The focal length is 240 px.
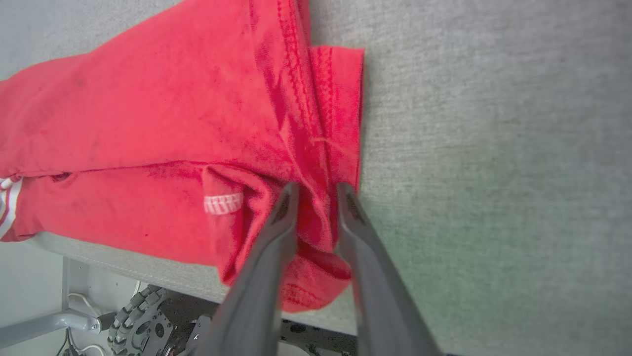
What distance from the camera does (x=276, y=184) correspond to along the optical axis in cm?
10.7

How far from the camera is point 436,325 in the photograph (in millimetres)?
95

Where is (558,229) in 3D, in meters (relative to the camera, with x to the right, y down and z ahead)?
(0.081, 0.017, 0.076)

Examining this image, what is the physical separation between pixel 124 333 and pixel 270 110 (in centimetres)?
57.6

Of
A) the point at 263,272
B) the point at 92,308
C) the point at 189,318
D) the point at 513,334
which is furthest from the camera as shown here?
the point at 92,308

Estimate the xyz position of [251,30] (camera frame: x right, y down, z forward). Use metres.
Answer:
(-0.025, -0.057, 0.094)

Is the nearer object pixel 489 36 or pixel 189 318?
pixel 489 36

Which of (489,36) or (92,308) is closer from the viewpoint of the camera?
(489,36)

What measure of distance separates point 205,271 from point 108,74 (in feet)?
0.43

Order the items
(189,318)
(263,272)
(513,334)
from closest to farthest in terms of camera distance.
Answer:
(263,272)
(513,334)
(189,318)

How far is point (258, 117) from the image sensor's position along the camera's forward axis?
101mm

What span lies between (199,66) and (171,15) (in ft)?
0.10

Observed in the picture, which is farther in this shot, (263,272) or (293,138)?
(293,138)

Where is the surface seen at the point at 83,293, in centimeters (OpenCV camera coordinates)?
(-91.6, 46.8, 91.6)

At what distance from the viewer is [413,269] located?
0.314 ft

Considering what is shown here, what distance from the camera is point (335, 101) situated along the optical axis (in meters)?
0.09

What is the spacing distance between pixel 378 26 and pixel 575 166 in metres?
0.08

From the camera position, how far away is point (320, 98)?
94 mm

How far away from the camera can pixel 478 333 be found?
3.54 inches

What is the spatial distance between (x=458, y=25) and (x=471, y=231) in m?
0.07

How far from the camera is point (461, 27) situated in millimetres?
82

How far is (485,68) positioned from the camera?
0.08m

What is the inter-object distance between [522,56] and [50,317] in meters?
1.38
